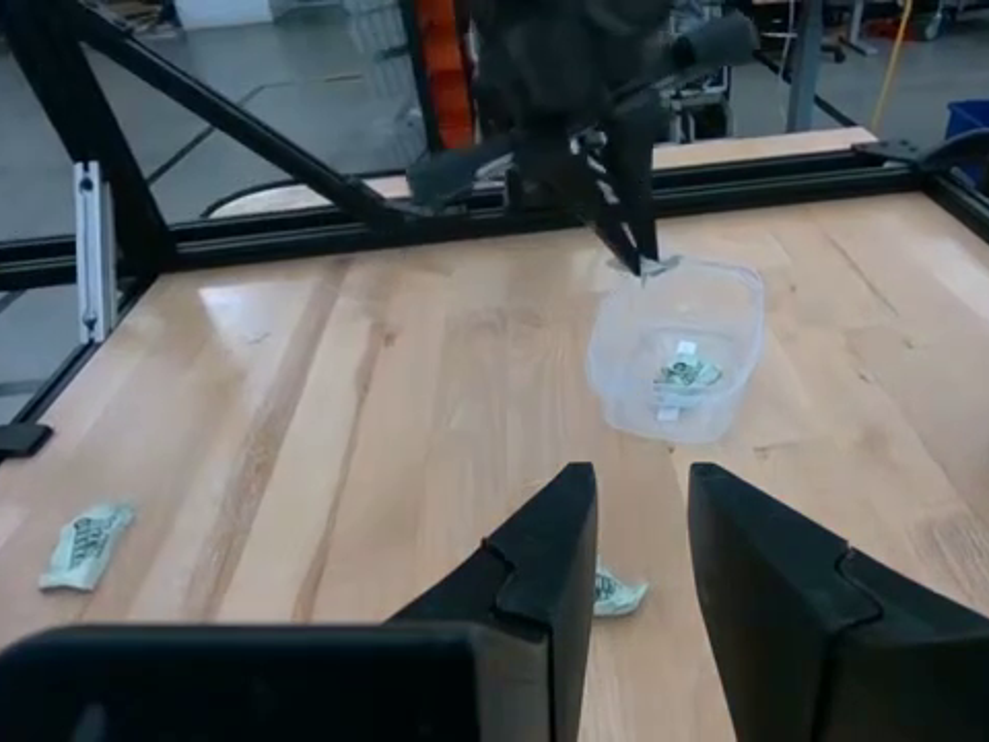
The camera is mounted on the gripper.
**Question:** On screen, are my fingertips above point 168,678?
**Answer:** yes

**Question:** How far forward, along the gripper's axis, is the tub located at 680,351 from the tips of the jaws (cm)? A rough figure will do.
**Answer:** approximately 33 cm

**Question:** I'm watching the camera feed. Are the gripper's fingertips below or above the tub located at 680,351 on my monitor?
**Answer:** below

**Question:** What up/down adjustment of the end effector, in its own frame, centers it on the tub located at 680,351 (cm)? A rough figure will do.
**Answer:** down by 9 cm

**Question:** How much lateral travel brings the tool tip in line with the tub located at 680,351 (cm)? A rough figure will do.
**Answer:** right by 6 cm

